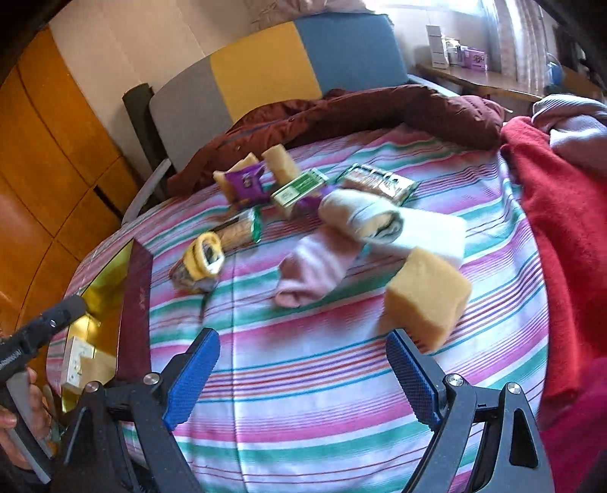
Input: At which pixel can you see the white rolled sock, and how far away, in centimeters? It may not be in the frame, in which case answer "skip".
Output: [364, 218], 17.5 centimeters
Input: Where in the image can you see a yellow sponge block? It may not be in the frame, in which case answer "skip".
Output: [424, 300]
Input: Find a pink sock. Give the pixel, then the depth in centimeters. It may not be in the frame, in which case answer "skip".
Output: [315, 266], 19.6 centimeters
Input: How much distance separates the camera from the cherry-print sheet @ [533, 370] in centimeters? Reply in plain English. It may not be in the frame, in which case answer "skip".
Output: skip
